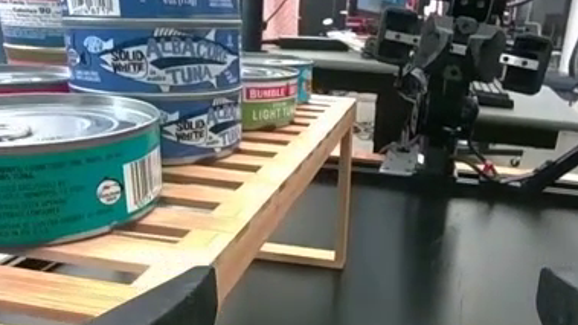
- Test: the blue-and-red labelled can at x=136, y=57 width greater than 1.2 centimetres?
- Yes.
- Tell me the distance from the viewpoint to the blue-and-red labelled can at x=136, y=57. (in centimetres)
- 21.2 centimetres.
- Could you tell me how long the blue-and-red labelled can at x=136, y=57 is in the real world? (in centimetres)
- 7.7 centimetres.
